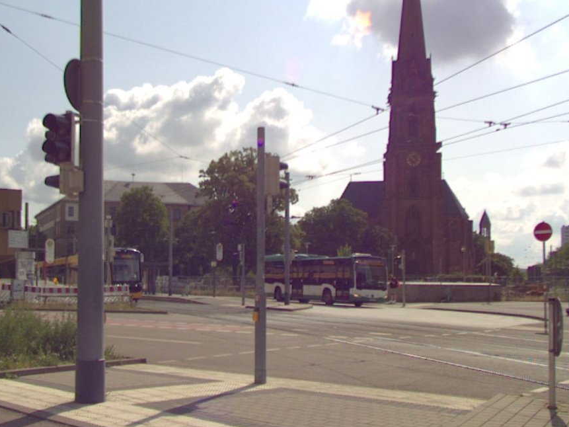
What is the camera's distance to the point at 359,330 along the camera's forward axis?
66.0 ft

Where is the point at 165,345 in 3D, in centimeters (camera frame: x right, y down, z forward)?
(-273, 293, 1477)

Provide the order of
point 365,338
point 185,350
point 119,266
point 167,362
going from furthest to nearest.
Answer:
point 119,266
point 365,338
point 185,350
point 167,362

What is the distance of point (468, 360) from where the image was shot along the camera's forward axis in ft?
40.2

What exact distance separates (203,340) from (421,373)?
22.4 feet

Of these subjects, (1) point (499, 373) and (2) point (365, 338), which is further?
(2) point (365, 338)

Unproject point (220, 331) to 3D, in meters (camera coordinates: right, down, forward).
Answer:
(-1.90, 3.38, 19.21)

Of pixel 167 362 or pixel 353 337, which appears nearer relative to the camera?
pixel 167 362

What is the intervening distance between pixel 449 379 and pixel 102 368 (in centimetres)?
539

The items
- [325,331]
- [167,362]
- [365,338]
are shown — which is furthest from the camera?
[325,331]

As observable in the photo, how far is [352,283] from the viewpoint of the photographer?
1530 inches

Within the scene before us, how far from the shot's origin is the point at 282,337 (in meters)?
17.4

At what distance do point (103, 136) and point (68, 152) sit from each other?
520mm

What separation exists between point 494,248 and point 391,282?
9070 mm

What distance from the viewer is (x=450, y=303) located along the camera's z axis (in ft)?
154

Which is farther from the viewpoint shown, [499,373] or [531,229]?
[531,229]

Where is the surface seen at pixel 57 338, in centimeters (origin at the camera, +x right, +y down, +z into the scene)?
(-400, 214, 1113)

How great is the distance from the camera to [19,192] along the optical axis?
45.2 m

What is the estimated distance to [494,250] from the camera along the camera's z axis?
50648 millimetres

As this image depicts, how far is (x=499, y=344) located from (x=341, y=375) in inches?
286

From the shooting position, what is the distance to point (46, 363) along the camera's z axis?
9.96m

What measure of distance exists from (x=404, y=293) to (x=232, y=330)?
29.3m

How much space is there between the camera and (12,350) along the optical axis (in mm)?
10039
